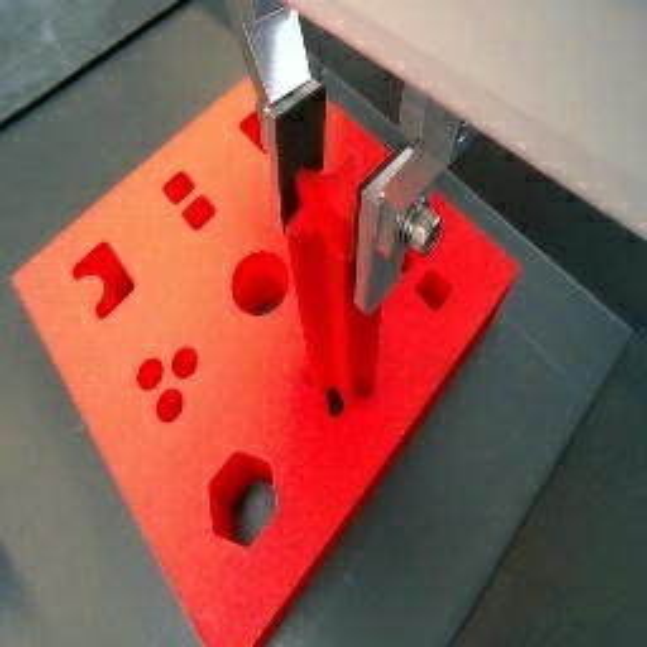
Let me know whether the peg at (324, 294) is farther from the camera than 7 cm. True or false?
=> true
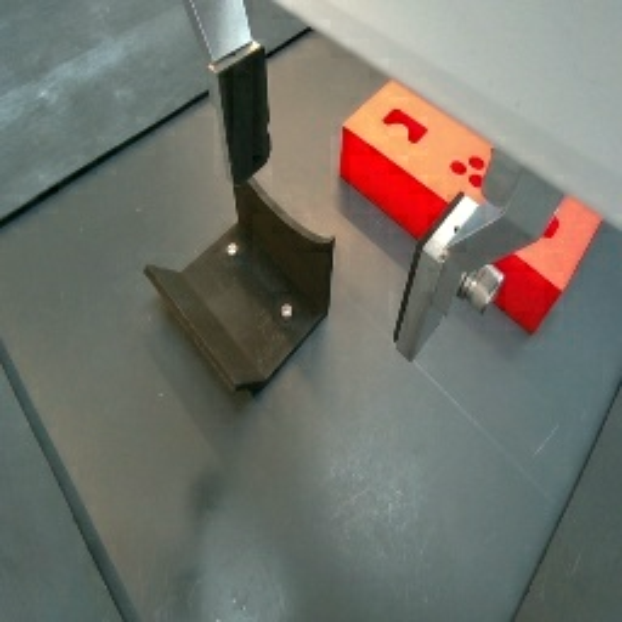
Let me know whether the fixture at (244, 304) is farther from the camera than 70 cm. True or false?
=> false
